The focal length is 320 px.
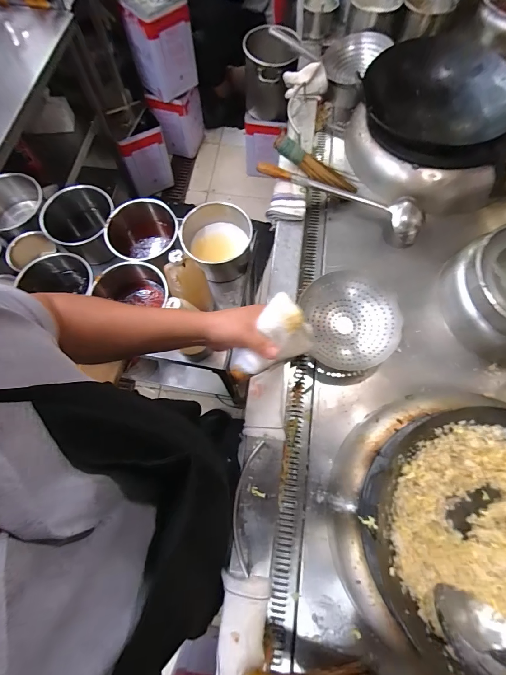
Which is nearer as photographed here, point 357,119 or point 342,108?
point 357,119

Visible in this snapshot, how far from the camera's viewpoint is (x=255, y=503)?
0.667m

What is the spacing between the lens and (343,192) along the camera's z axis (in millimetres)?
981

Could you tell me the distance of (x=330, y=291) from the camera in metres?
0.855

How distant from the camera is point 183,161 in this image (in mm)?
2039

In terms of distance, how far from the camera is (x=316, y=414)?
0.808m

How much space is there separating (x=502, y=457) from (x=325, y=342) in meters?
0.420

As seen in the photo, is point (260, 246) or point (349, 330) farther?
point (260, 246)

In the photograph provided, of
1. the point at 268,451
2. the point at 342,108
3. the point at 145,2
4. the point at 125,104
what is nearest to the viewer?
the point at 268,451

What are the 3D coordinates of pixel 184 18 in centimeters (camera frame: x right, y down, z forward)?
(-31.2, -144.5, 144.5)

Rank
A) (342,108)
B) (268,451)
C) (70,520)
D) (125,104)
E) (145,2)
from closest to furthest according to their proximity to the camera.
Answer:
(70,520) → (268,451) → (342,108) → (145,2) → (125,104)

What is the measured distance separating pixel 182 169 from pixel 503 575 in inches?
88.80

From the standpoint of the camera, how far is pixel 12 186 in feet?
2.800

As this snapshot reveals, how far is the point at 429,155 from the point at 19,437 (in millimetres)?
1141

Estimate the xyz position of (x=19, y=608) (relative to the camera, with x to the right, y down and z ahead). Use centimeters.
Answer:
(-12.4, 14.4, 17.0)

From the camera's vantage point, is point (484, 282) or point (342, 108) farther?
point (342, 108)

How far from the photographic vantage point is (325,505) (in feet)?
2.343

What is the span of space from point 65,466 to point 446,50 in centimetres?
151.2

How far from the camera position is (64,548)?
0.209 metres

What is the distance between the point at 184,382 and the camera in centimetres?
134.3

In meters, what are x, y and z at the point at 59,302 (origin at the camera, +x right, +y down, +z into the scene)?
(-0.262, -0.047, 0.431)

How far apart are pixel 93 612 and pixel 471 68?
5.019 feet

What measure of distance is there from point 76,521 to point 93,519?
1.6 cm
